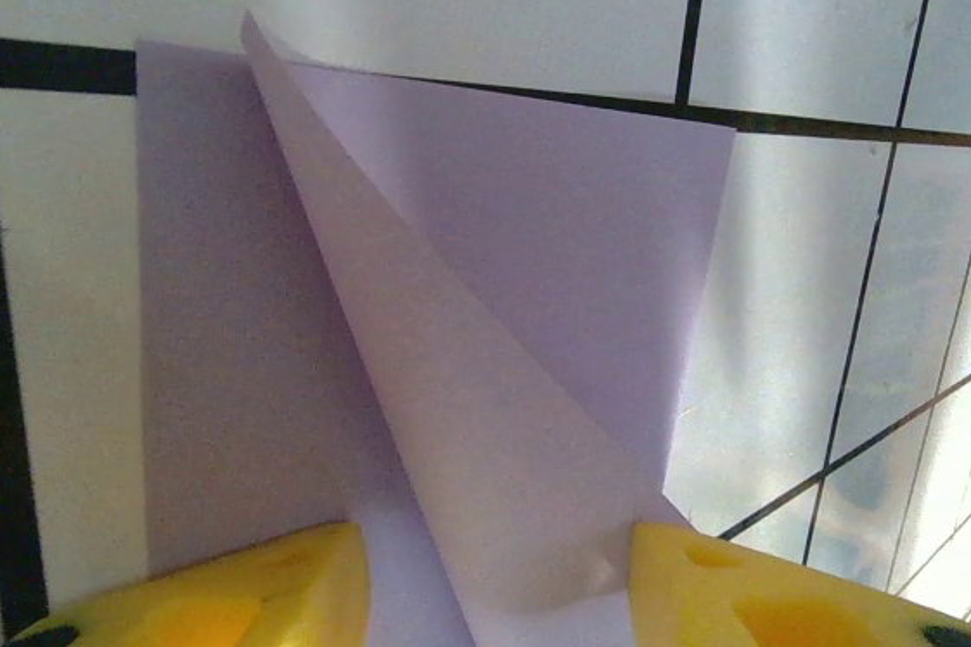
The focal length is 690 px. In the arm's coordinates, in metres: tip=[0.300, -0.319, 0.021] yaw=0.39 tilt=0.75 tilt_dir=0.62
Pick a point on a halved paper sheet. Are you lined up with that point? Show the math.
Halved paper sheet: pixel (532, 499)
Spot straight below the gripper: (491, 554)
Offset right in the picture: about 0.004 m
Offset up in the picture: about 0.009 m
Picture right, in the arm's axes = (cos(yaw), sin(yaw)) = (cos(0.39), sin(0.39)) = (0.925, 0.380)
Picture up, in the arm's axes = (-sin(yaw), cos(yaw)) = (-0.380, 0.925)
Move = offset right * picture right + offset up * picture up = 0.004 * (0.925, 0.380) + 0.009 * (-0.380, 0.925) = (0.000, 0.010) m
Target = tip + move = (0.300, -0.319) + (0.000, 0.010) = (0.300, -0.309) m
Length of the move = sqrt(0.000^2 + 0.010^2) = 0.010 m
Lined up (within 0.02 m)? 0.010 < 0.02, so yes
